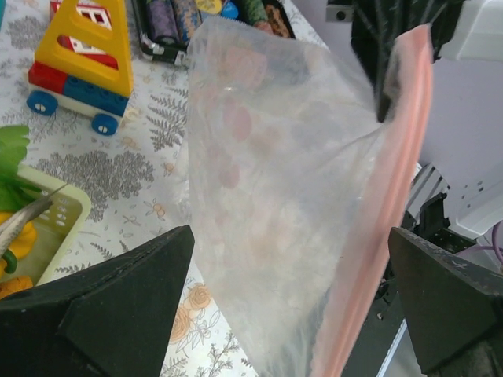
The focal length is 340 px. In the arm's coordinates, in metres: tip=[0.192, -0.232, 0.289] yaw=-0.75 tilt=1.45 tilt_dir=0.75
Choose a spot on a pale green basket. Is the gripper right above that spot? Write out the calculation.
Pale green basket: pixel (59, 224)
Going straight down, the gripper lands at: (148, 328)
Gap right in the image ≈ -0.108 m
Gap up in the image ≈ 0.082 m
Image right, in the arm's axes = (cos(yaw), sin(yaw)) = (cos(-0.75), sin(-0.75)) = (0.732, -0.682)
Image up, in the arm's axes = (-sin(yaw), cos(yaw)) = (0.682, 0.732)
Move = gap right × image right + gap up × image up = -0.108 × (0.732, -0.682) + 0.082 × (0.682, 0.732) = (-0.023, 0.134) m
New position = tip + move = (0.192, -0.232) + (-0.023, 0.134) = (0.169, -0.098) m
Distance to move = √((-0.023)² + 0.134²) = 0.136 m
Lined up (within 0.02 m)? 0.136 ≥ 0.02, so no
